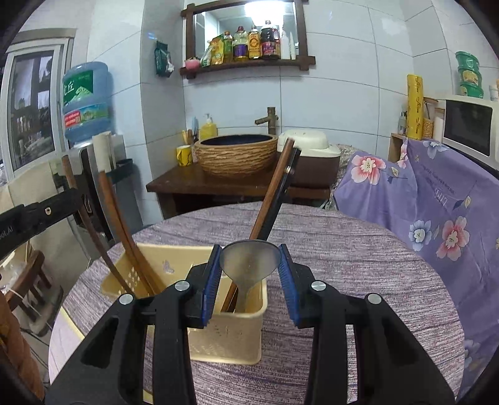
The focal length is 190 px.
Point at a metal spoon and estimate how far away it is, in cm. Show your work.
Pixel: (246, 262)
Edge pixels: (220, 253), (259, 281)
Span in pixels = √((259 − 220)² + (281 − 253)²) = 48 px
Physical span ≈ 3.1 cm
Distance = focal length × physical span / span in pixels = 190 × 3.1 / 48 = 12.3 cm
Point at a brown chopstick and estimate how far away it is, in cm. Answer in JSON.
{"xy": [229, 302], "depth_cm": 17.0}
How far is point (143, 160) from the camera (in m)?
0.815
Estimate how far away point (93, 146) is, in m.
0.586
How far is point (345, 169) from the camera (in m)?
0.668
